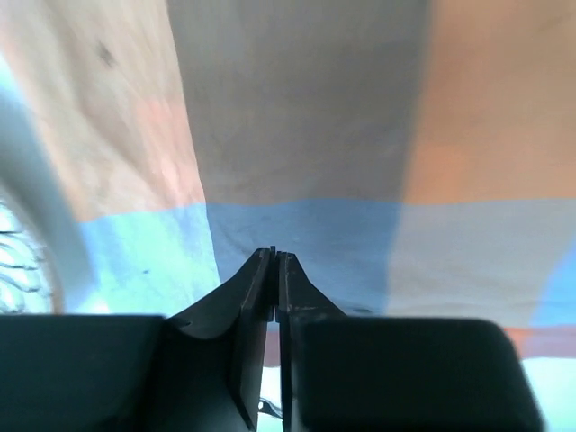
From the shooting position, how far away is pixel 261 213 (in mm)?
187

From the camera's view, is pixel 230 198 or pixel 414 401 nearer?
pixel 414 401

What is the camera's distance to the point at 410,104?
0.508 feet

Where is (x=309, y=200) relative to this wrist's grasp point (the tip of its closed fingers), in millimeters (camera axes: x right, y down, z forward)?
(17, -26, 33)

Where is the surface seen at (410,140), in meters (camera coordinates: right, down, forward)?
(0.057, -0.037, 0.164)

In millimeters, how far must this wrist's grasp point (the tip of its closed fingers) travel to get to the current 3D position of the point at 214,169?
55

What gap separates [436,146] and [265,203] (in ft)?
0.289

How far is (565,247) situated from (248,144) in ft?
0.621

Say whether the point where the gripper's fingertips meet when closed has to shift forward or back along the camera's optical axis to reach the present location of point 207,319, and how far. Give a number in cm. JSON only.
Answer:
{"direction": "back", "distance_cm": 7.3}

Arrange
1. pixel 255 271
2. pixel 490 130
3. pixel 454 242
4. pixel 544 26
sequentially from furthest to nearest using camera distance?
1. pixel 454 242
2. pixel 490 130
3. pixel 544 26
4. pixel 255 271

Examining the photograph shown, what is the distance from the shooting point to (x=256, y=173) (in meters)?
0.173

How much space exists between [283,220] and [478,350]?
6.26 inches

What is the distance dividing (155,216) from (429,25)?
154mm

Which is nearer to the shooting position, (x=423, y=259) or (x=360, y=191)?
(x=360, y=191)

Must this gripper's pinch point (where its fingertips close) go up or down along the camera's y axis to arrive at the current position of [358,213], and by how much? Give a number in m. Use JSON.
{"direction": "up", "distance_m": 0.020}

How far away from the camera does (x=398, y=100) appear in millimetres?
154

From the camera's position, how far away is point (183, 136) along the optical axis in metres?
0.162

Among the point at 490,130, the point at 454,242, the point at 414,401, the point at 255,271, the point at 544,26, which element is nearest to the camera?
the point at 414,401

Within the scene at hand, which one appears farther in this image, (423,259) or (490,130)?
(423,259)

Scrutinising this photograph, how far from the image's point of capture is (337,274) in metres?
0.213

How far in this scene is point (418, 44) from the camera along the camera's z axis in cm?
14.2

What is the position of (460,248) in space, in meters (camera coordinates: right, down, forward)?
(0.098, 0.017, 0.200)

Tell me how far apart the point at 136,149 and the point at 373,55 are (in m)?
0.113

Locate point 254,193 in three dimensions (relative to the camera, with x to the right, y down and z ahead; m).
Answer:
(-0.017, -0.013, 0.180)

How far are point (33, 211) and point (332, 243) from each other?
16.2cm

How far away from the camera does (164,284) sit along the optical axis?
0.705 feet

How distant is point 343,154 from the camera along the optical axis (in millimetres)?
168
